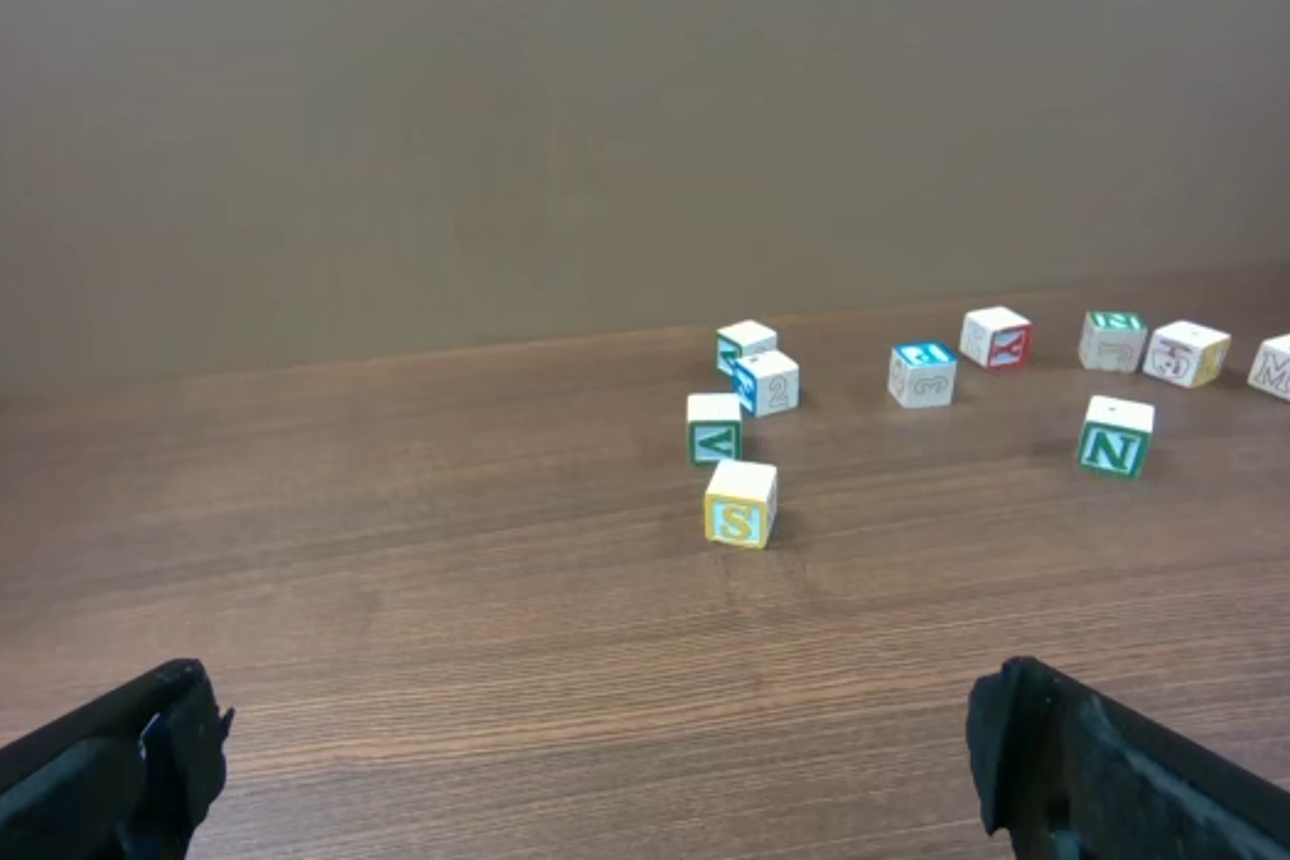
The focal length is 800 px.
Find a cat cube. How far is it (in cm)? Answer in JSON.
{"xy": [740, 492], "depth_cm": 38.0}
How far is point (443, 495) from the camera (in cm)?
44.9
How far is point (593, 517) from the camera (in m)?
0.422
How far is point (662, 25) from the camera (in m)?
0.530
